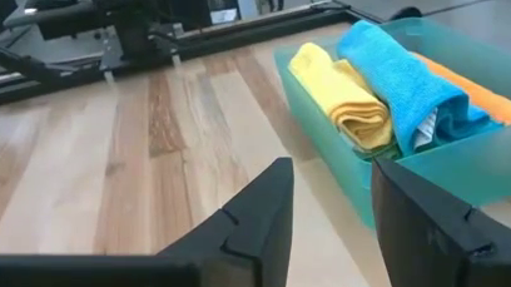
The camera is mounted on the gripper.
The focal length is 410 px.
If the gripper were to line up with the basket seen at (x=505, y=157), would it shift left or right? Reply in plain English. For alignment with the basket seen at (x=505, y=157), the direction of travel is right.
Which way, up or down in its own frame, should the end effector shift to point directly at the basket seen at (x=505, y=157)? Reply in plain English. In the gripper's frame, the vertical direction toward the basket seen at (x=505, y=157) is down.
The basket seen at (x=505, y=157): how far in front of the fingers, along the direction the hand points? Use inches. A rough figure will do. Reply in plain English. Along the gripper's pointing direction, the basket seen at (x=505, y=157) lies ahead of the fingertips by 6 inches.
